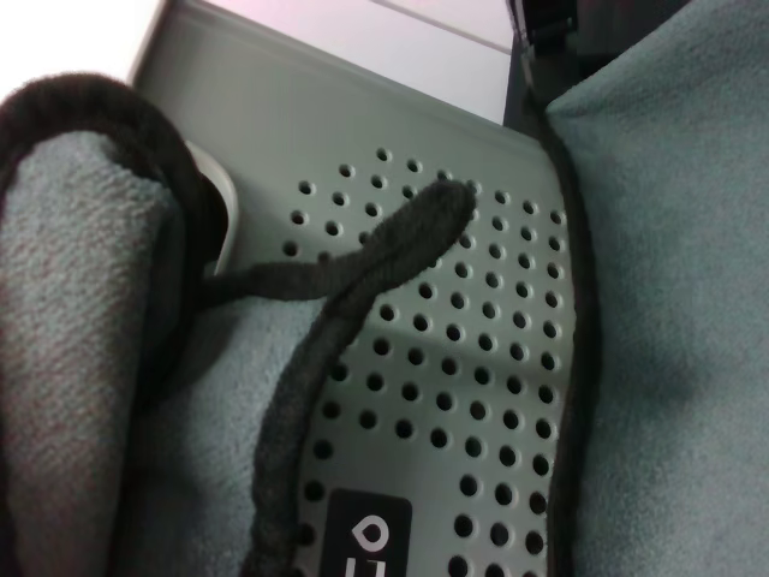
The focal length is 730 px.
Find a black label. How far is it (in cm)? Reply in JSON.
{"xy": [367, 523], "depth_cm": 16.5}
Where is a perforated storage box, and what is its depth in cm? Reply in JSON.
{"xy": [439, 411], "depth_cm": 18.2}
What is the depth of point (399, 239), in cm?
14.2
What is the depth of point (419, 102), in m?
0.218
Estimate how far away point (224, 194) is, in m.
0.178
